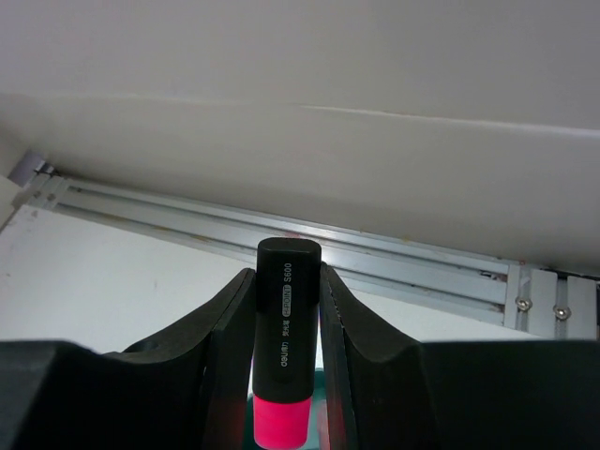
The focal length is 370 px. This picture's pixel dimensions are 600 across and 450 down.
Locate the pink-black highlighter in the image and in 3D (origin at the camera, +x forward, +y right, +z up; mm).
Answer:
(284, 356), at (143, -7, -50)

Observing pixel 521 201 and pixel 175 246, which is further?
pixel 175 246

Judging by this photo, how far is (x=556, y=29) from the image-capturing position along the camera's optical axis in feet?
0.578

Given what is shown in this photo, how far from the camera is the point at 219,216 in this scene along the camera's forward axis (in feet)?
1.462

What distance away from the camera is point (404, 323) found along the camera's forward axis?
0.321m

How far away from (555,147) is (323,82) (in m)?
0.156

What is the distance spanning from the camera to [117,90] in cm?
33.0

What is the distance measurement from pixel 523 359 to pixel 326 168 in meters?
0.307

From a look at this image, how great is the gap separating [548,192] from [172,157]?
0.355 meters

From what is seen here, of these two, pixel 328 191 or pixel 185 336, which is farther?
pixel 328 191

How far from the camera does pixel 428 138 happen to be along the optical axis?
0.263 m

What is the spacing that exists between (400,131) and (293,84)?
0.273ft

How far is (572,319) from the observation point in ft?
1.016

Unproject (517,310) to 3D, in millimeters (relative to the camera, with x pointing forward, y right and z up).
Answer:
(323, 189, -73)

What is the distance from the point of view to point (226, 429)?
0.268 feet

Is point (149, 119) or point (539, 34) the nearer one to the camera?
point (539, 34)

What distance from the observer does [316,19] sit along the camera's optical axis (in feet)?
0.692

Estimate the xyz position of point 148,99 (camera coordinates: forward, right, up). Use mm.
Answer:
(328, -136, 114)
